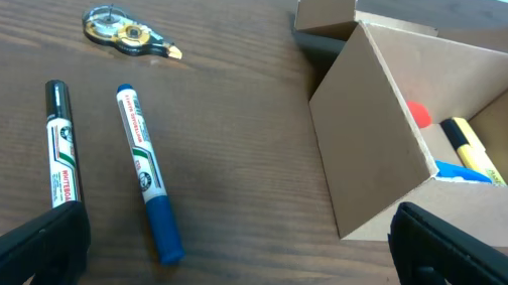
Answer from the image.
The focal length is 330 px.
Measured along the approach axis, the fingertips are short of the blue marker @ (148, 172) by four inches.
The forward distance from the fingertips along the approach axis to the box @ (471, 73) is eight inches.
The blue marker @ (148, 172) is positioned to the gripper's left.
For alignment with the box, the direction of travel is right.
